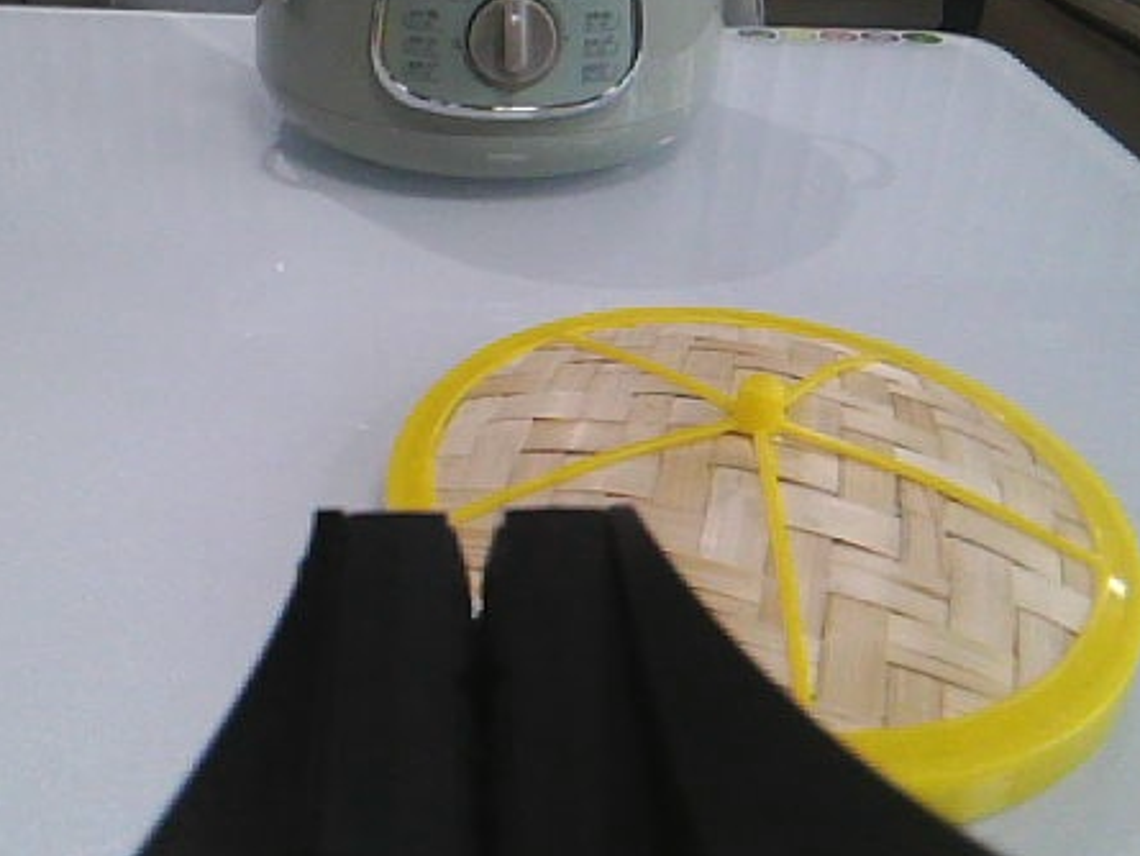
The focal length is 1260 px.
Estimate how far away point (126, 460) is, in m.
0.419
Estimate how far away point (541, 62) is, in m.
0.557
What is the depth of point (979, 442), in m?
0.398
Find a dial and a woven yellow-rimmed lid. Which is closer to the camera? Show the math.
Dial: at (513, 42), depth ≈ 55.1 cm
Woven yellow-rimmed lid: at (908, 549), depth ≈ 34.2 cm
Depths: 34.2 < 55.1
Closer to the camera: woven yellow-rimmed lid
